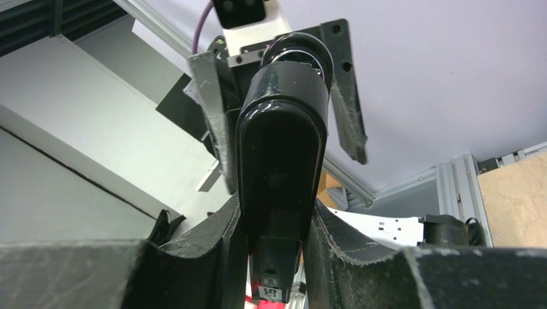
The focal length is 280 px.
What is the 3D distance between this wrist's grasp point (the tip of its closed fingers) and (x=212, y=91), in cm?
11.8

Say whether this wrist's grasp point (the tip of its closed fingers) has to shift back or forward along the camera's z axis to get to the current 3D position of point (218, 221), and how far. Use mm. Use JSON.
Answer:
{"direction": "back", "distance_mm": 55}

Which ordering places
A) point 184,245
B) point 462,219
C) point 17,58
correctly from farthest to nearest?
1. point 17,58
2. point 462,219
3. point 184,245

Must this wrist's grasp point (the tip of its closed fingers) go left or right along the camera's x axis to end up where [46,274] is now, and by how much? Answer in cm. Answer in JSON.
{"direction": "left", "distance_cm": 2.4}

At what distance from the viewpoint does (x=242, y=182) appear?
0.095 m

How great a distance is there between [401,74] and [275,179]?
0.586 meters

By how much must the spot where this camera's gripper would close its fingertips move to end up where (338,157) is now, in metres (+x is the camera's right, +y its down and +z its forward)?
(0.176, -0.029, 0.662)

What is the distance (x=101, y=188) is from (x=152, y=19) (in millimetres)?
2288

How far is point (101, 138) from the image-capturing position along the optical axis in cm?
240.2

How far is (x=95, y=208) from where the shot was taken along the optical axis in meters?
2.371

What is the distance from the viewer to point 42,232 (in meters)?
2.141

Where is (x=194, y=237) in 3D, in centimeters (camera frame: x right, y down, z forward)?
(-2.4, 2.3, 8.0)

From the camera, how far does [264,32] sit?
0.243 metres

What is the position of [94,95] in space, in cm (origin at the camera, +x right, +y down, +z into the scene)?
(-166.4, -56.8, 250.6)

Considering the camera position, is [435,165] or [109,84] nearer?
[435,165]

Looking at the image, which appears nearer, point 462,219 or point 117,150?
point 462,219

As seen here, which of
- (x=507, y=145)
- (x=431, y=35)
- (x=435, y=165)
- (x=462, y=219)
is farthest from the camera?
(x=435, y=165)

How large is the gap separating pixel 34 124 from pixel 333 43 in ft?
9.239

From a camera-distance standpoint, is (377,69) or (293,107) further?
(377,69)

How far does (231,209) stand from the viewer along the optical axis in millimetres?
107

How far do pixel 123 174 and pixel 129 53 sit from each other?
1323mm

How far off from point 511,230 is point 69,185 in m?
2.862

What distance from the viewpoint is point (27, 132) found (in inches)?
89.85

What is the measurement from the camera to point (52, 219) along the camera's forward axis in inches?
86.61

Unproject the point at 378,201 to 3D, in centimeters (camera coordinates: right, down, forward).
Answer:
(29.5, 12.8, 82.3)

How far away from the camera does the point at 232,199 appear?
0.384 ft

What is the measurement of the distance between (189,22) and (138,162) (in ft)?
7.026
